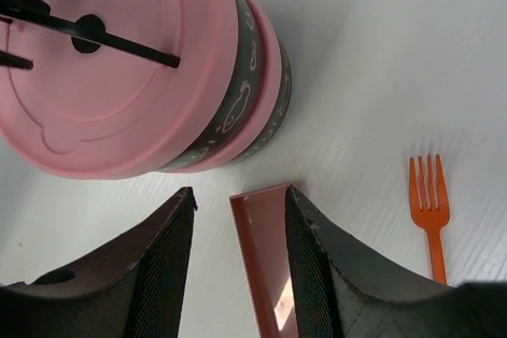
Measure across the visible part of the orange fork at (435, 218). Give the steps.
True size ≈ 2.1 cm
Edges: (413, 221), (448, 217)
Apparent size = √((448 - 413)² + (221 - 217)²) = 35 px
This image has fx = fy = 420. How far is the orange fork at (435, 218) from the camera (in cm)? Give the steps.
Depth = focal length · true size / apparent size = 420 · 2.1 / 35 = 25.2 cm
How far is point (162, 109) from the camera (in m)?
0.163
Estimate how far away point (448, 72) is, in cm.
26.7
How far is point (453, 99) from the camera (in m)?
0.265
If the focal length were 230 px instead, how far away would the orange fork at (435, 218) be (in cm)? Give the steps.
Depth = focal length · true size / apparent size = 230 · 2.1 / 35 = 13.8 cm
